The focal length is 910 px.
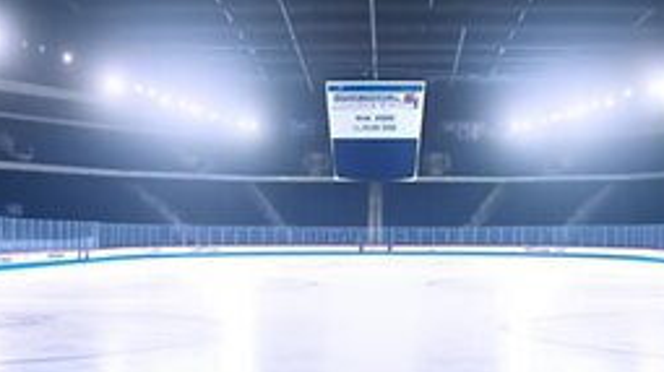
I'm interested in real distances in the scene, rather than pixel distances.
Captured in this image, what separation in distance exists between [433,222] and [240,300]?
40000mm

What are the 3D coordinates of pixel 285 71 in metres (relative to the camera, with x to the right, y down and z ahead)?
(-1.99, -4.96, 40.38)

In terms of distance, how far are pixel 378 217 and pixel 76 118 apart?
752 inches

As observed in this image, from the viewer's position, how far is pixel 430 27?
99.4 ft

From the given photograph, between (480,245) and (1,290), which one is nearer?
(1,290)

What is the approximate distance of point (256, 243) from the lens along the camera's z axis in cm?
4965

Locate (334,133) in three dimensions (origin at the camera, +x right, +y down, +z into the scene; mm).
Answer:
(176, -2495, 44638)

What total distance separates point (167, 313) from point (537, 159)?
145 feet

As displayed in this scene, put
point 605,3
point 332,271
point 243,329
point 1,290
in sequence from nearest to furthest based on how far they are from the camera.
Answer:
point 243,329, point 1,290, point 605,3, point 332,271

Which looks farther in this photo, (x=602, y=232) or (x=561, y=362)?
(x=602, y=232)

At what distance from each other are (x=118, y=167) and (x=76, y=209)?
3.55 meters

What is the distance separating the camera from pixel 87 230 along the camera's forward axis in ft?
128

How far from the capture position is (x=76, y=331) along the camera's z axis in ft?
39.4

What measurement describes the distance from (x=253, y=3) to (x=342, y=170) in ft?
72.4

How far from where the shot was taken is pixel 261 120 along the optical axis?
56876 mm

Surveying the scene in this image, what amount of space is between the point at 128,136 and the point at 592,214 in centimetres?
2760

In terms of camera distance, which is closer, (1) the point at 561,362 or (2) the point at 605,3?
(1) the point at 561,362

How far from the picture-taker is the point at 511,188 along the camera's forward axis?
56937 millimetres

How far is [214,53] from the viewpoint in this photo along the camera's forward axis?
35.5 m

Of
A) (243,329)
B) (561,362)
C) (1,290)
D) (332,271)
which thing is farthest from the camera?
(332,271)

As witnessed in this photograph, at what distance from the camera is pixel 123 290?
21522mm

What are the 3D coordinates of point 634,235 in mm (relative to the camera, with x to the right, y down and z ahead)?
(14520, 2376, 42903)

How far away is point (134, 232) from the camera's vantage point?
1734 inches
